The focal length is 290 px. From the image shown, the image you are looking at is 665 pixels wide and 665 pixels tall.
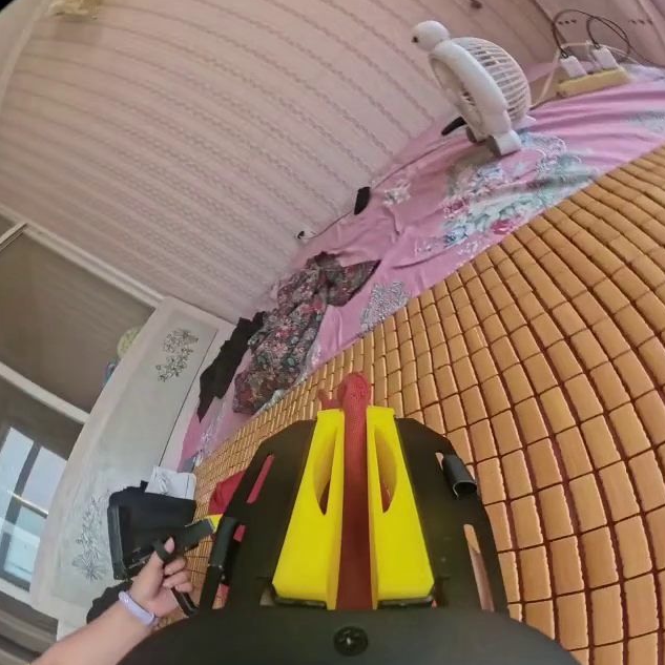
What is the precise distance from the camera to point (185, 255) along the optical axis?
5.346 feet

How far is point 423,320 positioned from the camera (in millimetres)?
387

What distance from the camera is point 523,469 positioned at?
0.175 metres

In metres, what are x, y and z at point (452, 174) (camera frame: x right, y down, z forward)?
(0.258, -0.372, 0.605)

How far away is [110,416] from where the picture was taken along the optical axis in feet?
3.719

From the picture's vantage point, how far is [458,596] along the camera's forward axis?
0.041 m

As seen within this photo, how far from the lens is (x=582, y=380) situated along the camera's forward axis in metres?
0.176

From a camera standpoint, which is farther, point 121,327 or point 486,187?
point 121,327

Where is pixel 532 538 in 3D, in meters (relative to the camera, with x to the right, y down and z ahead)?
(0.138, 0.132, 0.136)

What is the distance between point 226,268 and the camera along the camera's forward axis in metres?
1.691

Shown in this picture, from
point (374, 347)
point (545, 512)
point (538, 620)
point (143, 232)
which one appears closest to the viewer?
point (538, 620)

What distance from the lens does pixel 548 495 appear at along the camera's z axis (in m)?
0.147

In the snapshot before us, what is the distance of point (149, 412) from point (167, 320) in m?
0.610

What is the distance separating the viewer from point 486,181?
476 mm

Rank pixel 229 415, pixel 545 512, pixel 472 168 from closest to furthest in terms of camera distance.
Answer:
pixel 545 512, pixel 472 168, pixel 229 415

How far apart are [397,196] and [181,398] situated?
1343 millimetres

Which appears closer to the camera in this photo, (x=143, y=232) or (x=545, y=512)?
(x=545, y=512)

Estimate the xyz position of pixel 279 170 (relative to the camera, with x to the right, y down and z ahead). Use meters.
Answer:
(-0.251, -0.782, 1.330)

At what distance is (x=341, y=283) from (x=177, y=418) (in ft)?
3.744

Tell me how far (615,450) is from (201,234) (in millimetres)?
1804

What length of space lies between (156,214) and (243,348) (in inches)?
38.32

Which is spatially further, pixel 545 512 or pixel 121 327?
pixel 121 327

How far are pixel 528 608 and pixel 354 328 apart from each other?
480 mm
